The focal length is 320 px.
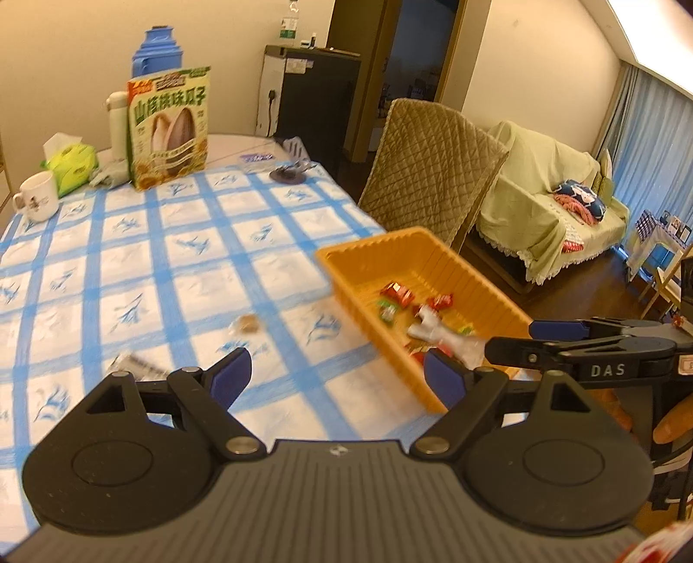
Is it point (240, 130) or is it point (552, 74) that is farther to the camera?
point (552, 74)

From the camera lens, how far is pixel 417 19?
2701mm

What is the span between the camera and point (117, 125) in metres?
0.63

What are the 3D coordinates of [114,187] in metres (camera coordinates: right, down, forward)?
(-0.500, -0.194, 0.579)

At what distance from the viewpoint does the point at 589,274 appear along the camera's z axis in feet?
7.62

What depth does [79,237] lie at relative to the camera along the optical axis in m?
0.44

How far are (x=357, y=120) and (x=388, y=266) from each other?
2.72 m

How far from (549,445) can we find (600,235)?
313.5cm

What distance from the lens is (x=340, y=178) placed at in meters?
2.63

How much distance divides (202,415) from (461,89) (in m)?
2.25

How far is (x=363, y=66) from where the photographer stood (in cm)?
249.5

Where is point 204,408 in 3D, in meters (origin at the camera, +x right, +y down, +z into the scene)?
(-0.034, 0.034, 0.072)

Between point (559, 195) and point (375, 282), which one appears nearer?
point (375, 282)

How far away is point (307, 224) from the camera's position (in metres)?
0.59

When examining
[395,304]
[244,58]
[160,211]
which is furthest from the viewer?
[244,58]

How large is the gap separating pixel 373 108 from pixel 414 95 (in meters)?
1.71

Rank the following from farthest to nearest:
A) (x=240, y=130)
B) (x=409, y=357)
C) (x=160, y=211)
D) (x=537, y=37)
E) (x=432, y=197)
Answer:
(x=537, y=37)
(x=240, y=130)
(x=432, y=197)
(x=160, y=211)
(x=409, y=357)

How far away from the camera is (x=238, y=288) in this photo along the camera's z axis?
0.44m

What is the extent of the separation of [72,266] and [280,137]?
2.917 ft

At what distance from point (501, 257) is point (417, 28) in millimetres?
2765

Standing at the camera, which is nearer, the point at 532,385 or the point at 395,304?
the point at 532,385

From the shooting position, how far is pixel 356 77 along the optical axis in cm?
107.2

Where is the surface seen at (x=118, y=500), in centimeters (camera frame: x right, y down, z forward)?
(-3.9, 4.0, 3.6)
